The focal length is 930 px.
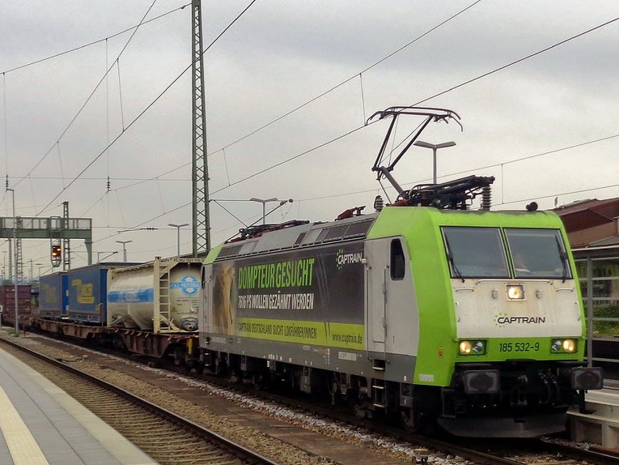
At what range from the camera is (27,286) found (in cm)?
6809

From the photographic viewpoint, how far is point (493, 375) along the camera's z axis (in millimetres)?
11469

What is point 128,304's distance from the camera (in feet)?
105

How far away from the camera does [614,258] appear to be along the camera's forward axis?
16166 millimetres

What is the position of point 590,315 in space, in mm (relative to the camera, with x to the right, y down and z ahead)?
(5014, 1481, 16449)

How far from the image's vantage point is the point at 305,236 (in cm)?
1652

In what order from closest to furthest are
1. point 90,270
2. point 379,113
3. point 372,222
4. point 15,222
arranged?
point 372,222
point 379,113
point 90,270
point 15,222

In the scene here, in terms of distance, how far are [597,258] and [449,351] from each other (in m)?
5.91

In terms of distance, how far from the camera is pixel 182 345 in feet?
91.2

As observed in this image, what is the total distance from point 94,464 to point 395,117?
8410 millimetres

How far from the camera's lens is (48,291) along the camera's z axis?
5147 centimetres

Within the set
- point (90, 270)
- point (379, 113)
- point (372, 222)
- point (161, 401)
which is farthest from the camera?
point (90, 270)

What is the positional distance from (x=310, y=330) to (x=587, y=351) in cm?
546

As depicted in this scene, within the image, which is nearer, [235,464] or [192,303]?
[235,464]

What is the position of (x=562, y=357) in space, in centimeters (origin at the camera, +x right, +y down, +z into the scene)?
(334, 165, 1214)

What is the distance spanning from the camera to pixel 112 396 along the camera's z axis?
2026 centimetres

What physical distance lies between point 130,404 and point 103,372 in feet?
31.7

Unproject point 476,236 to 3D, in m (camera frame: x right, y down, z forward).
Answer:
(2.26, 0.05, 12.46)

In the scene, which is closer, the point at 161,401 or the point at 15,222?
the point at 161,401

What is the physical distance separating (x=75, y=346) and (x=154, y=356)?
15.1m

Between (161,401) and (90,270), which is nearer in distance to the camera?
(161,401)

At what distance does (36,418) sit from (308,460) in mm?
5235

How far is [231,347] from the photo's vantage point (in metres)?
20.4
